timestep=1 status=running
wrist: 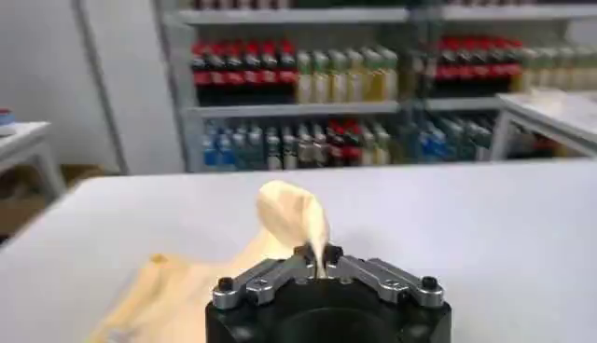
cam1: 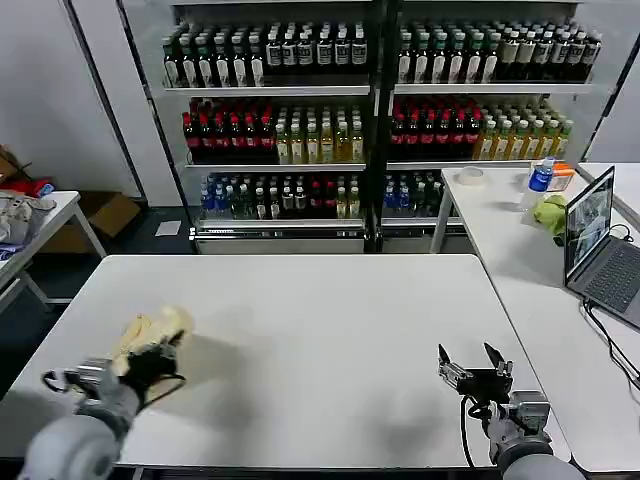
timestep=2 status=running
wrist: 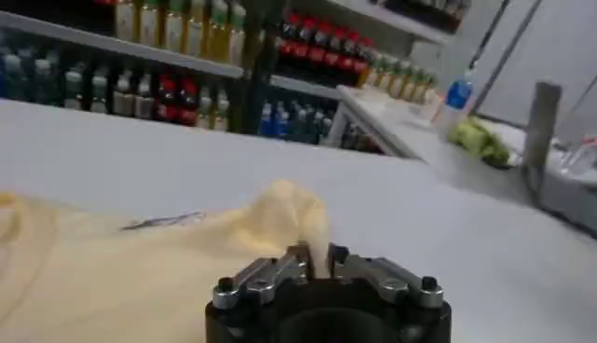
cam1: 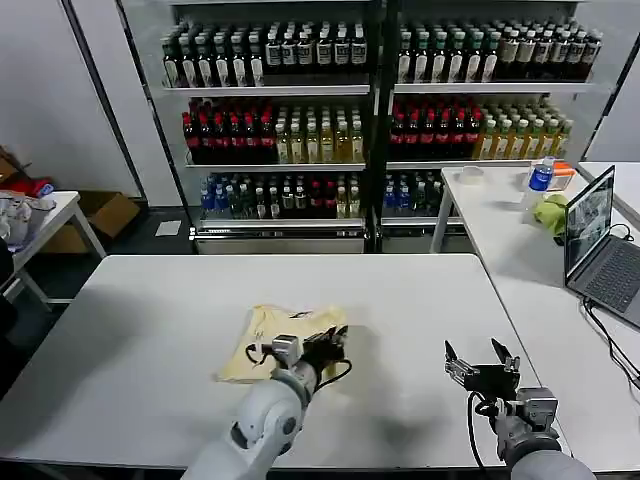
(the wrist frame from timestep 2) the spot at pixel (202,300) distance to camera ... 24 centimetres
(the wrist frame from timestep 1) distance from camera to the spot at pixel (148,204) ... 51 centimetres
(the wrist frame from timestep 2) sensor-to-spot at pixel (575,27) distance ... 205 centimetres
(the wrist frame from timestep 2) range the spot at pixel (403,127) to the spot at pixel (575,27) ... 206 centimetres
